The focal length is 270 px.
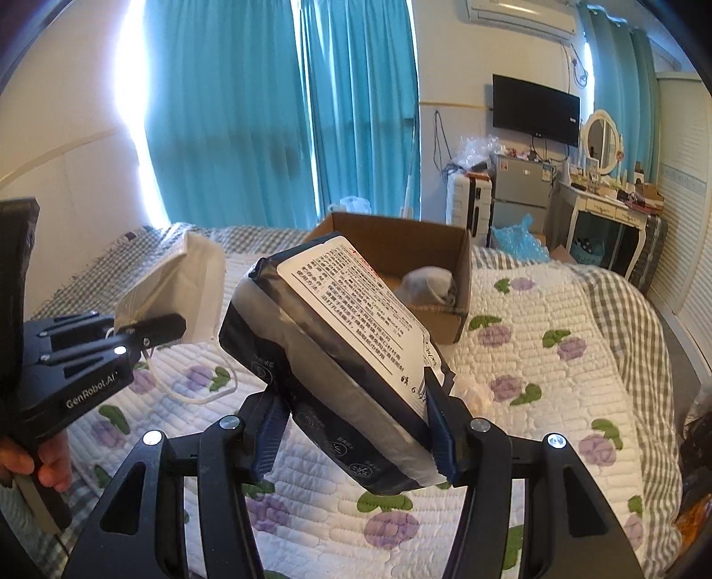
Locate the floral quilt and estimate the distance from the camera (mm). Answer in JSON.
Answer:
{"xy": [534, 356], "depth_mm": 304}

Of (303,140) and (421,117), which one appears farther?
(303,140)

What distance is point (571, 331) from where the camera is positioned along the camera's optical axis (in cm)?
30.2

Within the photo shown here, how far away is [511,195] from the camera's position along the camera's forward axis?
4.925ft

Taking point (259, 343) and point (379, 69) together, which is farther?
point (379, 69)

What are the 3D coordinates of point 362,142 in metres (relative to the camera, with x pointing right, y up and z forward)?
(0.060, 1.297, 2.013)

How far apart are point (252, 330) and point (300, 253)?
33 millimetres

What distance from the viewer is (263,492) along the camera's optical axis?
0.680ft

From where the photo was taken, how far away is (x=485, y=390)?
0.976ft

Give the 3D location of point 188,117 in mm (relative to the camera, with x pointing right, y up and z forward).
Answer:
(-820, 893, 942)

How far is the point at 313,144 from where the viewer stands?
2.053 meters

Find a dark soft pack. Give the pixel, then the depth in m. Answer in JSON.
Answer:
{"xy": [338, 356], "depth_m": 0.083}

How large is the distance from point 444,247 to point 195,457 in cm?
41.8

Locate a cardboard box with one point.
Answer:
(463, 285)

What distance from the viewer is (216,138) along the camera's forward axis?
45.67 inches

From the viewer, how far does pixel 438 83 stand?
152.2 cm

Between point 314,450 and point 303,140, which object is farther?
point 303,140

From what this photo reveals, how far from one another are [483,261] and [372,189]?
1.925 meters

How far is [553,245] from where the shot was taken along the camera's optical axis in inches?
66.12

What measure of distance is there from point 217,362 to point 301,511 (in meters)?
0.240
